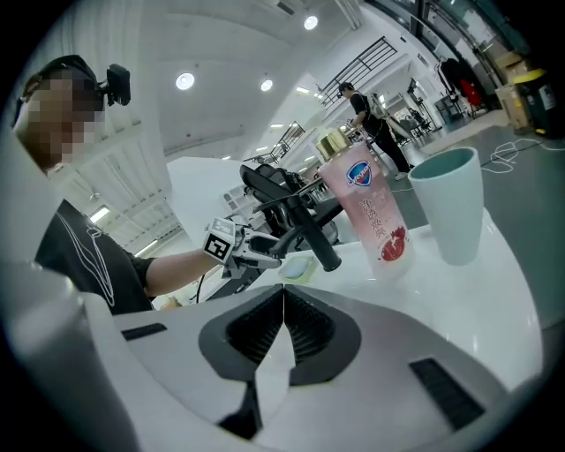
So how far away from us is the point at (236,269) in this picture, in m? Tell me briefly.
Answer:
About 0.31 m from the camera.
Which of the point at (380,143) and the point at (325,116) is at the front, depth-wise? Tell me briefly.
Answer:
the point at (380,143)
How far does the point at (350,290) lie from the point of view of this shot, in m? Tell me briefly.
Answer:
0.21 m or so.
Range to the point at (205,218), in m? Tell me briefly.
Answer:
Estimated at 3.01 m.
Depth reading at the point at (220,261), in m? Tell me briefly.
Answer:
0.30 m, roughly.
What's the depth of the point at (268,114) in this frame, in m? Tell me briefly.
Answer:
6.22 m, roughly.
